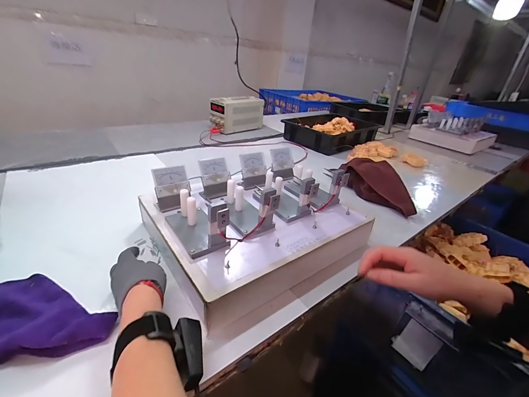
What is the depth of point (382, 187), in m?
0.749
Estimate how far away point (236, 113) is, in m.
1.240
